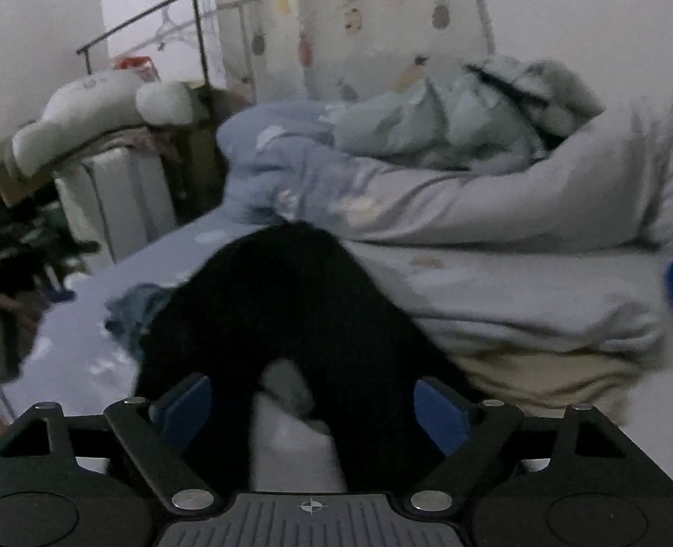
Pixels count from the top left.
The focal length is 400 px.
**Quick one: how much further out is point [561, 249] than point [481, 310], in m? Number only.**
0.265

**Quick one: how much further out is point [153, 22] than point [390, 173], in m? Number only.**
0.641

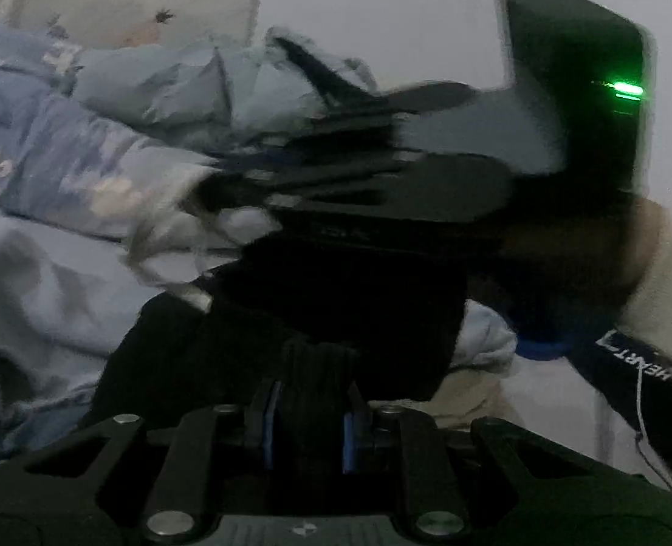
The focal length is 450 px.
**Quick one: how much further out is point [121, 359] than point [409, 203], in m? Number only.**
0.204

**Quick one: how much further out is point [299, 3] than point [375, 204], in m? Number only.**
0.991

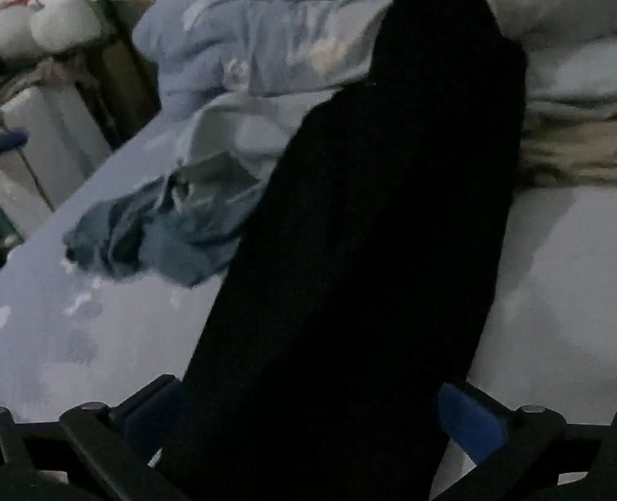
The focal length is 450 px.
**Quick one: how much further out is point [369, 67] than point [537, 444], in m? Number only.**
0.755

